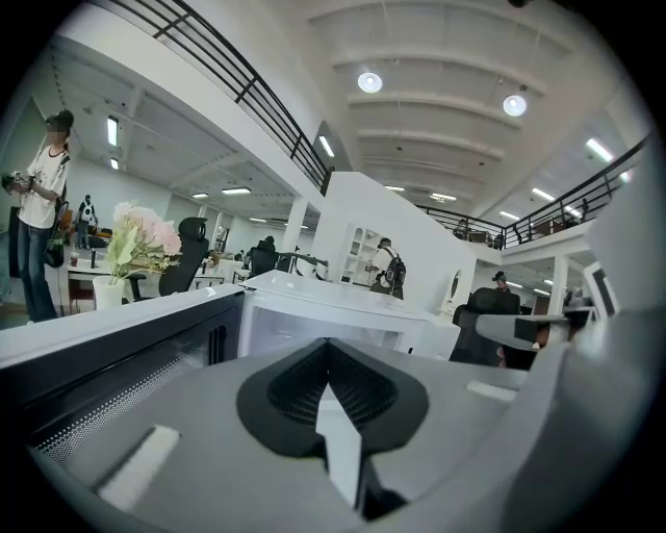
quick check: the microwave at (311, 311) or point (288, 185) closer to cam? Of the two, the microwave at (311, 311) and point (288, 185), the one nearest the camera is the microwave at (311, 311).
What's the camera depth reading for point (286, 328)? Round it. The estimated depth of point (286, 328) from the camera is 0.5 meters.
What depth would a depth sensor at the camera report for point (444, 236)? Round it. In camera coordinates, point (444, 236) has a depth of 2.9 meters.
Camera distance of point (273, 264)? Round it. The range from the camera to point (273, 264) is 2.5 meters.
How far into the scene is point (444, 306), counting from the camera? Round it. The camera sees point (444, 306) at a depth of 2.3 meters.
